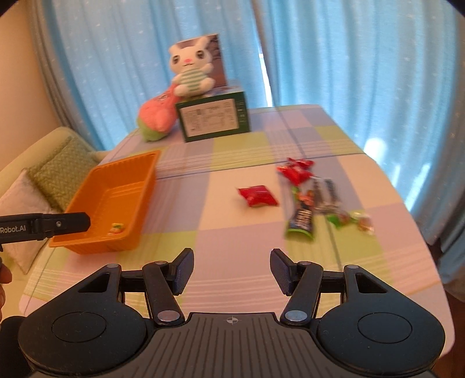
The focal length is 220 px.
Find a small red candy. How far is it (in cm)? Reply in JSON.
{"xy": [257, 196], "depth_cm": 37.4}
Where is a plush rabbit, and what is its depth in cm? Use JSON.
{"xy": [191, 62], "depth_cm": 51.9}
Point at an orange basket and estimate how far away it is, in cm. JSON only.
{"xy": [115, 193], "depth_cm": 51.0}
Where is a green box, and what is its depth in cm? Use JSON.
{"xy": [217, 113], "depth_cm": 58.7}
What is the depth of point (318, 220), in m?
0.34
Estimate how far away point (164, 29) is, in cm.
72.6
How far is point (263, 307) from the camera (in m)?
0.26
